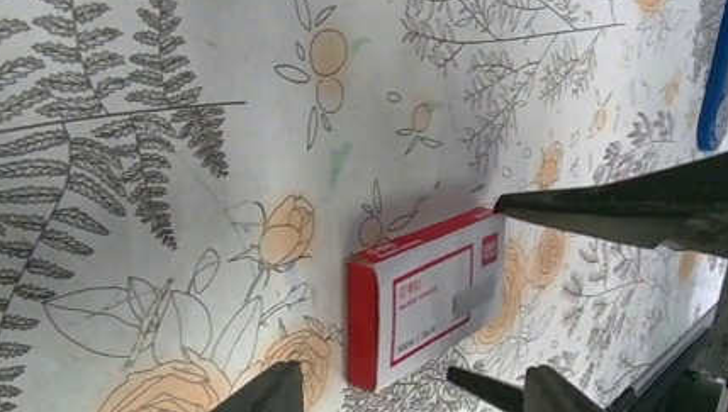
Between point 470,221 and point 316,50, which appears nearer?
point 316,50

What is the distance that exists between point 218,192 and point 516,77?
0.423 feet

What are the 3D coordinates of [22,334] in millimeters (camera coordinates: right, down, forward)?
(-60, 23, 133)

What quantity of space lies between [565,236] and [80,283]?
0.22m

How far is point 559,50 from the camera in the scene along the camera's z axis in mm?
270

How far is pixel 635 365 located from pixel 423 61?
0.968ft

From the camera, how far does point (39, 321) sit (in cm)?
13.5

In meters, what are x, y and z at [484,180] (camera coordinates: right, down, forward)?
(0.041, -0.008, 0.246)

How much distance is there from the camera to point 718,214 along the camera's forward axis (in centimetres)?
17.6

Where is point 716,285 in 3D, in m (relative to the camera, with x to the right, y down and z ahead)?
(0.280, 0.062, 0.552)

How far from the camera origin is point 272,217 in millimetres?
174

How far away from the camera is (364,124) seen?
194 mm

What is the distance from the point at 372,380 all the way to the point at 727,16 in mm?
343

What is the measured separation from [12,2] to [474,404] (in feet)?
0.68

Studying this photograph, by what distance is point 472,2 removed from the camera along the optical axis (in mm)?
222

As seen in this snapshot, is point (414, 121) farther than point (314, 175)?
Yes

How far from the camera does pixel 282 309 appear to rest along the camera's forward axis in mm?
182

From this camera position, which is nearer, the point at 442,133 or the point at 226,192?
the point at 226,192

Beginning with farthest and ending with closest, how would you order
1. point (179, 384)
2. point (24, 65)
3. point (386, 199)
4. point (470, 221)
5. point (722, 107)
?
1. point (722, 107)
2. point (470, 221)
3. point (386, 199)
4. point (179, 384)
5. point (24, 65)

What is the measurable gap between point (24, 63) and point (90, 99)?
13 mm

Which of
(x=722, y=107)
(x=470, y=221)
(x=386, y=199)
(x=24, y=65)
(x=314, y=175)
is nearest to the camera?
(x=24, y=65)

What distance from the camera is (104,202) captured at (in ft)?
0.46

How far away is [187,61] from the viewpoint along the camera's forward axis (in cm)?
15.0
